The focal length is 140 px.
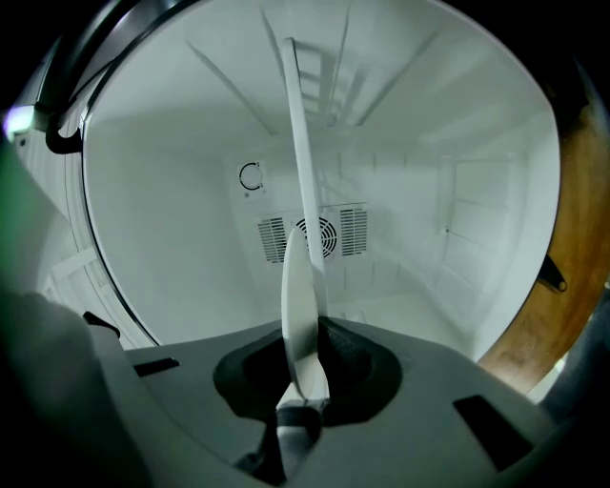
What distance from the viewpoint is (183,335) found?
20.4 cm

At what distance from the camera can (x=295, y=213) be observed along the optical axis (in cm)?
27.7

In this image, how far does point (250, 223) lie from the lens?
0.959 feet

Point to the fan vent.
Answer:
(351, 229)

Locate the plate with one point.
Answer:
(302,286)

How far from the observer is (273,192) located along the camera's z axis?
267mm
